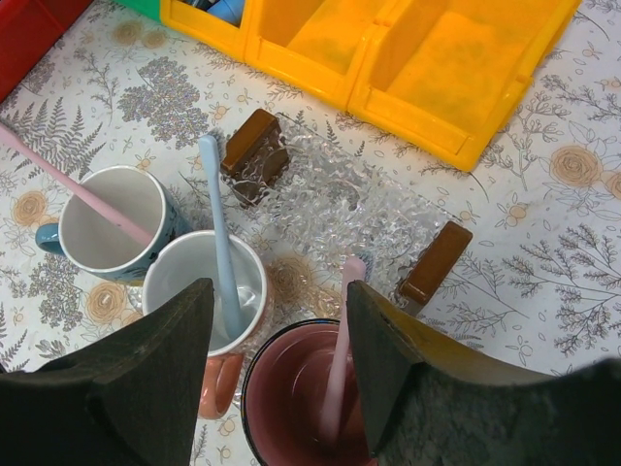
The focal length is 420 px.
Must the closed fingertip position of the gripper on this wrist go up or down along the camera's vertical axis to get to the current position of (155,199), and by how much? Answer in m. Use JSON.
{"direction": "up", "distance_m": 0.046}

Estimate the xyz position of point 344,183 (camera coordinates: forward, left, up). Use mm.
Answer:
(393, -31, 45)

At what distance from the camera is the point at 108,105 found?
45.9cm

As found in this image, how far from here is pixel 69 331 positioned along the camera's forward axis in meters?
0.374

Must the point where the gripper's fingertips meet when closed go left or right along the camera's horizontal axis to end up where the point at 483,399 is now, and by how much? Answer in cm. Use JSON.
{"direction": "right", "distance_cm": 3.1}

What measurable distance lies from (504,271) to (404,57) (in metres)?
0.221

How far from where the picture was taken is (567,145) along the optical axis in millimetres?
383

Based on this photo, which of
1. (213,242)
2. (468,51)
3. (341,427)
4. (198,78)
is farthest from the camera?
(198,78)

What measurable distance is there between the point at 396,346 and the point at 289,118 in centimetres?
36.8

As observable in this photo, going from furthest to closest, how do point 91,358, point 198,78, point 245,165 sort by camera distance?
point 198,78, point 245,165, point 91,358

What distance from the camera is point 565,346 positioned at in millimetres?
328

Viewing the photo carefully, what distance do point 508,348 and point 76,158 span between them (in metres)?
0.455

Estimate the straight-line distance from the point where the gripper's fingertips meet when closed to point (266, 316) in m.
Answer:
0.128

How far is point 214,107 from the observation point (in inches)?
17.37

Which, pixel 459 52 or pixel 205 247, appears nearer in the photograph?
pixel 205 247

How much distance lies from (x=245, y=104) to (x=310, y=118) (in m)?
0.072

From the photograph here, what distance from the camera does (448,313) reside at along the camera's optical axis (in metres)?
0.345

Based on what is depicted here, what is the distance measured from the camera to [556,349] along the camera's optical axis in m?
0.328

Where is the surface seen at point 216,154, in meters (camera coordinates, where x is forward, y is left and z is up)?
(0.227, 0.052, 0.043)

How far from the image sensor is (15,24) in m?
0.441

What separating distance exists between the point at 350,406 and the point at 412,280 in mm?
89

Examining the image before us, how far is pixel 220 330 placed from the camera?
27.7cm

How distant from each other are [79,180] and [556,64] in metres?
0.490

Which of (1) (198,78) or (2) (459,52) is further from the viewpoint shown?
(1) (198,78)

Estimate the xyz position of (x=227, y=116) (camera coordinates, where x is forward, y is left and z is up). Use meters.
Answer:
(0.435, 0.088, 0.121)

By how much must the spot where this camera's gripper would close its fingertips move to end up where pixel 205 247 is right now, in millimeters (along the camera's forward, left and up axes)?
(135, 61, 10)

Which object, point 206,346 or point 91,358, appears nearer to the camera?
point 91,358
